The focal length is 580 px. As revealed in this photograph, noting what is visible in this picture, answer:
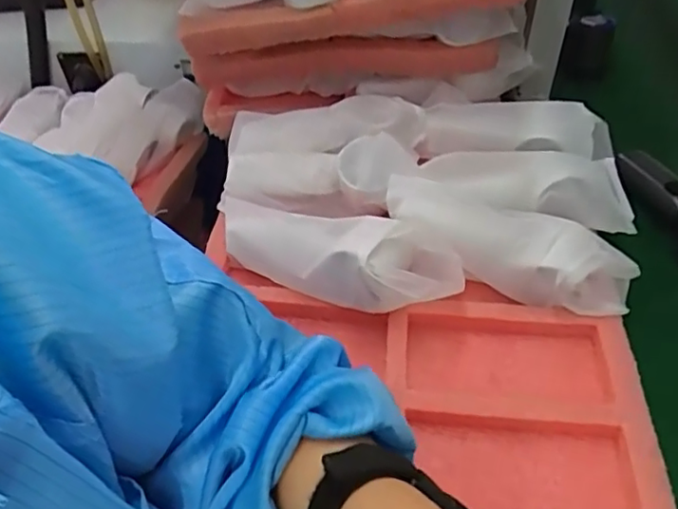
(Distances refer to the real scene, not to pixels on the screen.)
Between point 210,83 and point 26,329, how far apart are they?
0.481m

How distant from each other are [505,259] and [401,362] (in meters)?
0.114

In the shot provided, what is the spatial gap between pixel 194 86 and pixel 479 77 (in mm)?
361

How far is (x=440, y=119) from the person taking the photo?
22.57 inches

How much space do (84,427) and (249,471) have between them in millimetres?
83

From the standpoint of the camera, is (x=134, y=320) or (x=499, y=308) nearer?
(x=134, y=320)

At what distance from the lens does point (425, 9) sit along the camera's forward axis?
1.778 ft

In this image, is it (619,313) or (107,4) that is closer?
(619,313)

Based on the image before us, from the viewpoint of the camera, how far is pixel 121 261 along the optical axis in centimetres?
24.4

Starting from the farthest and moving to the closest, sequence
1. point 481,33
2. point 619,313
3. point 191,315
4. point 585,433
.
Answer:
point 481,33 → point 619,313 → point 585,433 → point 191,315

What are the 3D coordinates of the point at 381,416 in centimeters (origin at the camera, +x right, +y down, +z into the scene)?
(2.1, 8.0, 28.8)

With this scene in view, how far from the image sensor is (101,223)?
0.806 ft

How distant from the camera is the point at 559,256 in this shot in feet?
1.417

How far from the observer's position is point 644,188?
558 mm

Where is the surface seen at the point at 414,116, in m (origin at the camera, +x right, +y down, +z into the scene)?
(0.073, -0.134, 0.567)

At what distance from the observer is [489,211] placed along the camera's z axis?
1.574 feet

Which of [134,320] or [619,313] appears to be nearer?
[134,320]

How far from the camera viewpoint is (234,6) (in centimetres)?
55.8

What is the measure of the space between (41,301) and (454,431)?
0.292 m

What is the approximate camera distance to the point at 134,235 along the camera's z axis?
0.253 metres

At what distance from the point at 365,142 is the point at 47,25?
20.50 inches

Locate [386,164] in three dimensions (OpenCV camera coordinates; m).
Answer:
(0.040, -0.077, 0.502)

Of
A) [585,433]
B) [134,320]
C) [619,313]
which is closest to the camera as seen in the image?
[134,320]
